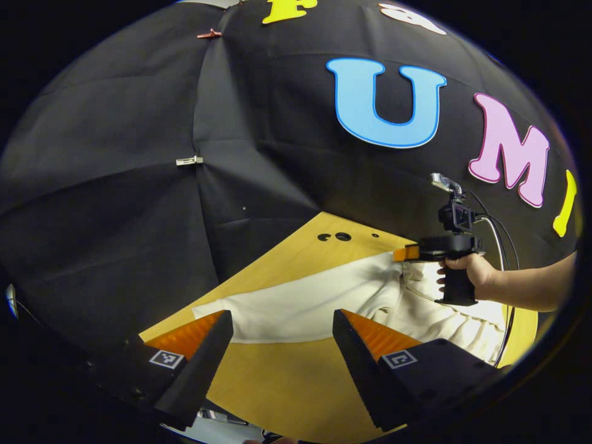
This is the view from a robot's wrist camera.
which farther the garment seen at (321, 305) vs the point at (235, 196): point at (235, 196)
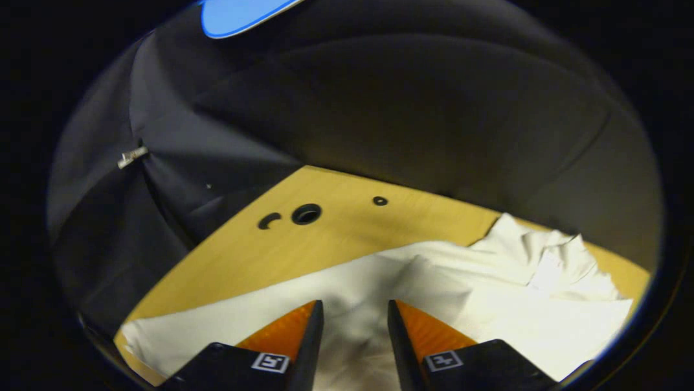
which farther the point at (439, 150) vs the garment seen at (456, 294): point at (439, 150)
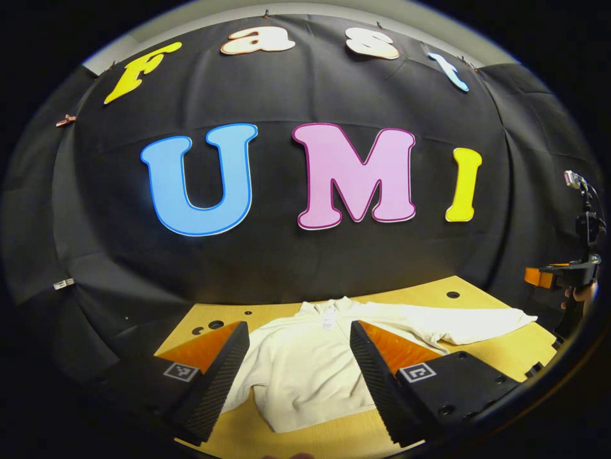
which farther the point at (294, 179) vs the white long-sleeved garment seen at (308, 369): point at (294, 179)
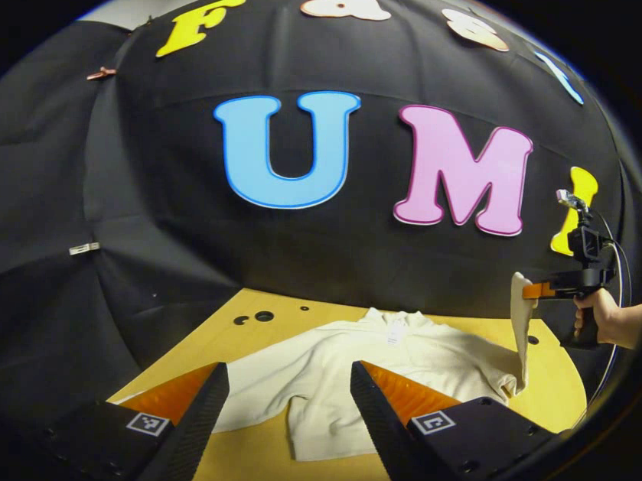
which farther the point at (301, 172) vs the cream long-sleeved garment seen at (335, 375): point at (301, 172)
